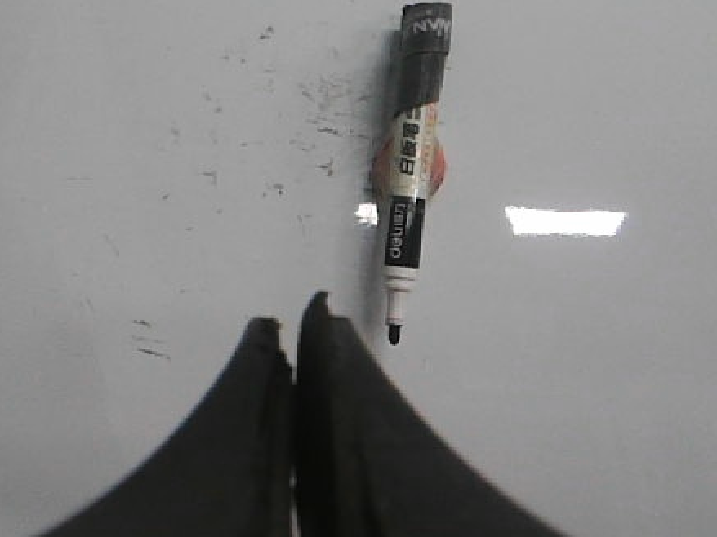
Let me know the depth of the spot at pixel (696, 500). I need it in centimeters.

About 36.1 centimeters.

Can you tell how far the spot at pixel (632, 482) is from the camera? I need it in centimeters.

Estimated at 35.9 centimeters.

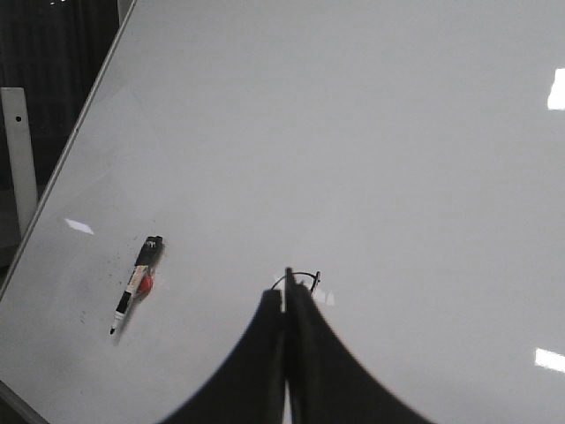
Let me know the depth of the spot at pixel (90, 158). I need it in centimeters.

About 79.5 centimeters.

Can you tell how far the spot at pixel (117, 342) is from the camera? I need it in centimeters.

Estimated at 61.0 centimeters.

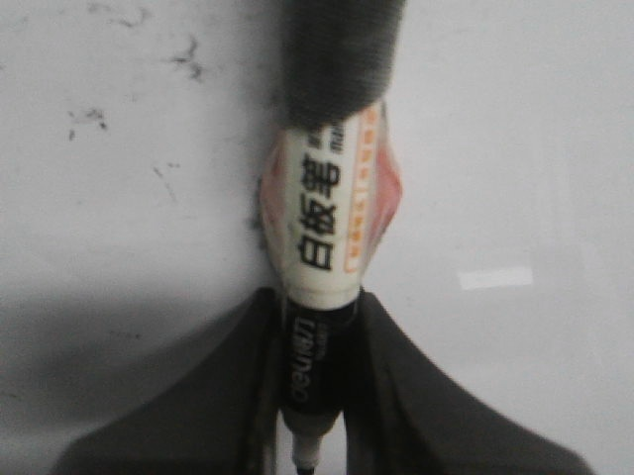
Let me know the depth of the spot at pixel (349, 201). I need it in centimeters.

About 8.4 centimeters.

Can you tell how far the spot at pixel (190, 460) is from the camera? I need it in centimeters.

Estimated at 5.4 centimeters.

